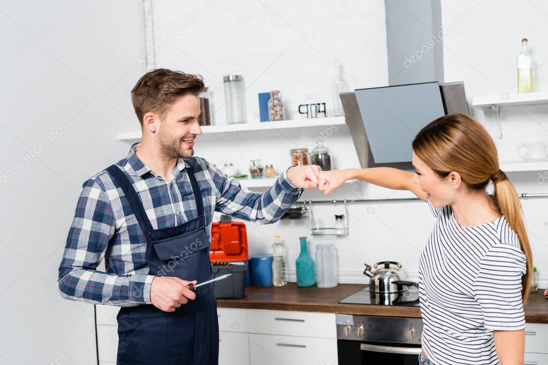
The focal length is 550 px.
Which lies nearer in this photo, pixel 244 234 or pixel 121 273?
pixel 121 273

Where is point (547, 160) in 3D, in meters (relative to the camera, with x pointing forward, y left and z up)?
(2.53, -1.26, 0.10)

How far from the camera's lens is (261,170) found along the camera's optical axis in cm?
316

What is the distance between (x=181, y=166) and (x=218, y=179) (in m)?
0.20

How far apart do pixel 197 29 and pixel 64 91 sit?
92cm

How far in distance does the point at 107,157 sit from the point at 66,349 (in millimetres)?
1070

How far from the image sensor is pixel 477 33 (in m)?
2.74

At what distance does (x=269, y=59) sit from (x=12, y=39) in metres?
1.36

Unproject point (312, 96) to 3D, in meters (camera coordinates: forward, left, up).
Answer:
(3.10, -0.22, 0.49)

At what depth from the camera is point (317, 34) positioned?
3066 mm

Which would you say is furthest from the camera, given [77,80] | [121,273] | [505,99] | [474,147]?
[77,80]

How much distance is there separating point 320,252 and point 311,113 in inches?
30.2

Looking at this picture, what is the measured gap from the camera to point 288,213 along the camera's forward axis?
3113 mm

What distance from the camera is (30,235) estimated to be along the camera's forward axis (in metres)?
2.59

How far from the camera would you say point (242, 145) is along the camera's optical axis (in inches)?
129

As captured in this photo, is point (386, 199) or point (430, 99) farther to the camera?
point (386, 199)

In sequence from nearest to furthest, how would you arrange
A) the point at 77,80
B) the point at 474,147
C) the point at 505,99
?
the point at 474,147, the point at 505,99, the point at 77,80

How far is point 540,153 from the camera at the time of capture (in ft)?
8.28

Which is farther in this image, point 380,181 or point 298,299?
point 298,299

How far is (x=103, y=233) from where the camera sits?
167 cm

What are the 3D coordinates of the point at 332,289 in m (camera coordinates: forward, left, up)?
(2.92, -0.31, -0.57)

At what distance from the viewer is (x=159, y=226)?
1791 millimetres

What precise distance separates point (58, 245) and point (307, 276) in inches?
51.6
